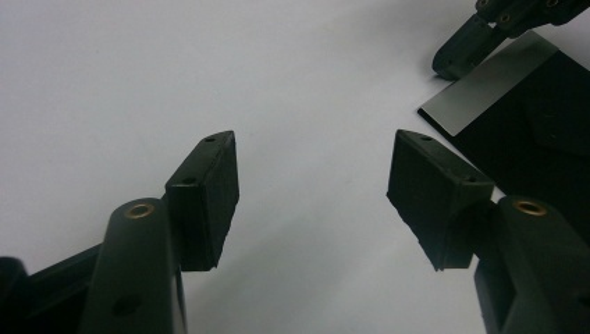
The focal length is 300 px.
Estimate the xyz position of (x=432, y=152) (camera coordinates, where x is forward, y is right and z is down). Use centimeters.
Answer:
(9.2, 4.2, -0.5)

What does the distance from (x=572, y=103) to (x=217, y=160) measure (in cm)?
27.0

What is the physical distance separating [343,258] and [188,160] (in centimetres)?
10.1

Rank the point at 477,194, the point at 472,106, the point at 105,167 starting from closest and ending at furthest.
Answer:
the point at 477,194 < the point at 105,167 < the point at 472,106

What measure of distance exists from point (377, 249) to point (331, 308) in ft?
0.13

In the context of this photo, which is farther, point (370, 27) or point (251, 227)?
point (370, 27)

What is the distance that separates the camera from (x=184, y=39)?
0.21 m

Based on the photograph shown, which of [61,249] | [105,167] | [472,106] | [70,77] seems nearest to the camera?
[61,249]

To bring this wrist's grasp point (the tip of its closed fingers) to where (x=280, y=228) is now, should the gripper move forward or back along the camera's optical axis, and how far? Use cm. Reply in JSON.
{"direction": "forward", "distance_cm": 5.1}

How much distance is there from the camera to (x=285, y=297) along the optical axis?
14.4 cm

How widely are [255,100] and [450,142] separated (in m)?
0.13

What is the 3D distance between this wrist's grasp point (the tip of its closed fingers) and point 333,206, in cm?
6.8

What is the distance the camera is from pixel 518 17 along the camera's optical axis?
0.607ft

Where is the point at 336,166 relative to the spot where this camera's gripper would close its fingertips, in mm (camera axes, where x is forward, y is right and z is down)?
(73, 20, 4)

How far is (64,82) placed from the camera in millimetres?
181

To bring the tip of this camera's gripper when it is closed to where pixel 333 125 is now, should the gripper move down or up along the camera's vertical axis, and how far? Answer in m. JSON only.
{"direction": "up", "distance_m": 0.022}

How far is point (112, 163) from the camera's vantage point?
16.2 centimetres

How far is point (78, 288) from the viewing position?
6.4 centimetres

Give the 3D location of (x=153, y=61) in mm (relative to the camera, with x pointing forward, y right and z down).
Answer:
(198, -93, -69)

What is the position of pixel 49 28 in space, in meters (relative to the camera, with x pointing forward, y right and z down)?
(0.199, -0.163, -0.092)

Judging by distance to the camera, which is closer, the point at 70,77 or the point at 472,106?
the point at 70,77

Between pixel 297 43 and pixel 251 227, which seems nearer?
pixel 251 227

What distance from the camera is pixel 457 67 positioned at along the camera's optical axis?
0.21 meters

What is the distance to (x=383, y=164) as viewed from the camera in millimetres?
186

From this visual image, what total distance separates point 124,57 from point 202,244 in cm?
17.3

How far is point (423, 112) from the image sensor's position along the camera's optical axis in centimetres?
20.7

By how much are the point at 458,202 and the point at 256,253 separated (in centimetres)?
10.1
